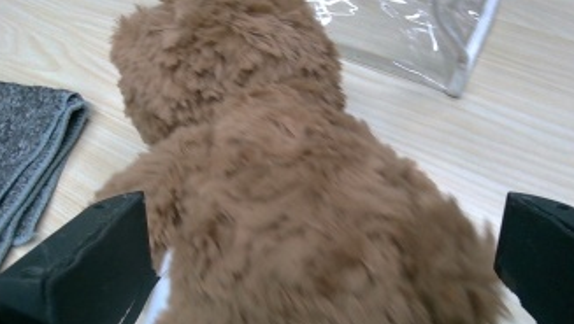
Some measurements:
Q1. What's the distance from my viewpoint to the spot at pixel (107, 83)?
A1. ~33.6 centimetres

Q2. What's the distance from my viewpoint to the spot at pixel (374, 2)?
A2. ~37.5 centimetres

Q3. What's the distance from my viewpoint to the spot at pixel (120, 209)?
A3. ~7.6 centimetres

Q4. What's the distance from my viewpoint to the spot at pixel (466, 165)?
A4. ~27.0 centimetres

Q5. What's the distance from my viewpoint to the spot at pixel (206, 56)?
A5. ~19.5 centimetres

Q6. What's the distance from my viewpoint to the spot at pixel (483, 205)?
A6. ~25.3 centimetres

